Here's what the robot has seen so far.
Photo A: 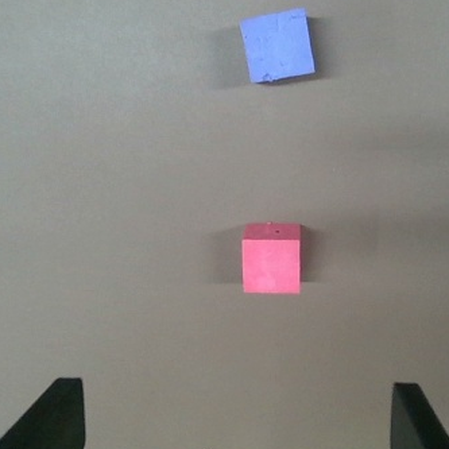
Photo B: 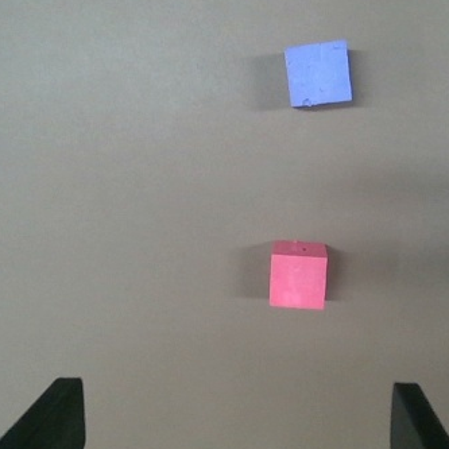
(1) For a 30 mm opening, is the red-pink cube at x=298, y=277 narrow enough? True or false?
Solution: False
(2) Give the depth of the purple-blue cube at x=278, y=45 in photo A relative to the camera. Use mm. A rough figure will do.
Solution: It's 488 mm away.
